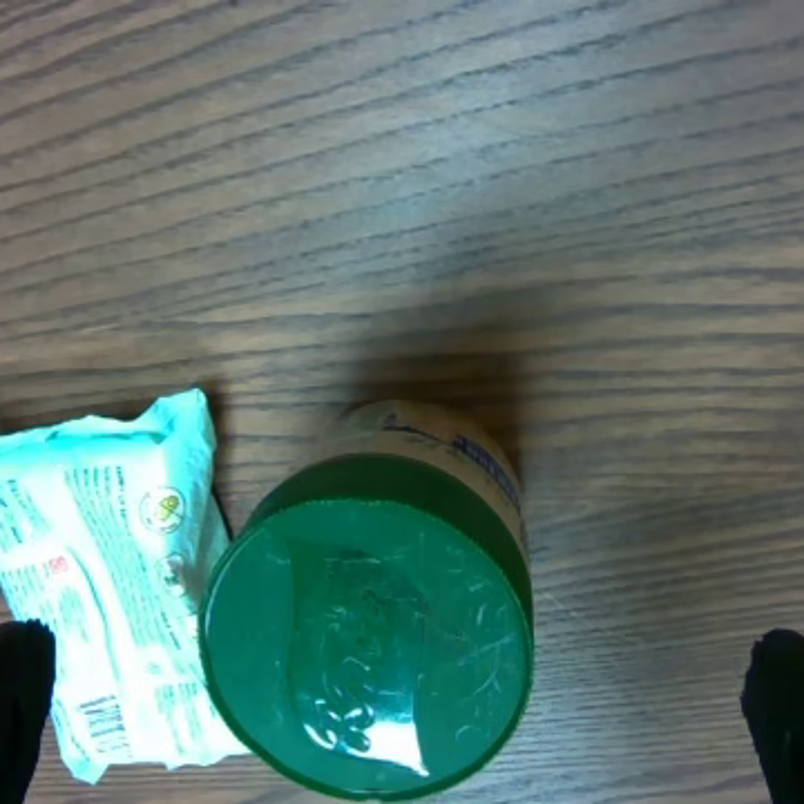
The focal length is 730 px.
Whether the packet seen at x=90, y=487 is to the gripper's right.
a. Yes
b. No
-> b. No
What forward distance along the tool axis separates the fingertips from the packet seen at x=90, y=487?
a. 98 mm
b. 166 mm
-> a. 98 mm
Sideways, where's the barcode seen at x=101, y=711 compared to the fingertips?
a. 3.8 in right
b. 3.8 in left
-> b. 3.8 in left
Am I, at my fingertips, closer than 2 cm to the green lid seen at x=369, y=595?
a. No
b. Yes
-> a. No
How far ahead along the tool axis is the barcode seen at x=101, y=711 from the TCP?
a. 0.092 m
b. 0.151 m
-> a. 0.092 m
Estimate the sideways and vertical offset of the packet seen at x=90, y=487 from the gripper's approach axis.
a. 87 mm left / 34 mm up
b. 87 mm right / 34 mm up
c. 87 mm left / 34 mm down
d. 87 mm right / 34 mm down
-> c. 87 mm left / 34 mm down
